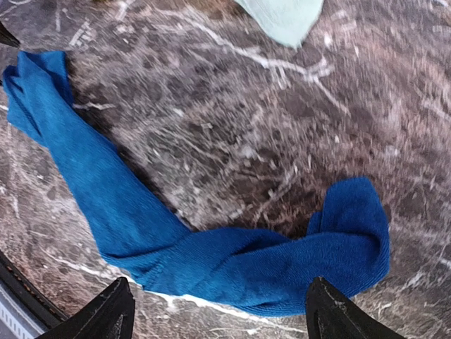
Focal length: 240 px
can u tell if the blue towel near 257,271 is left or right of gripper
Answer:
right
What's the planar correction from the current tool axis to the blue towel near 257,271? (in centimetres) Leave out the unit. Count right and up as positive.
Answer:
[2.5, -3.6]
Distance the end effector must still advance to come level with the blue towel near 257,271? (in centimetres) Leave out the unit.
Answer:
4.3
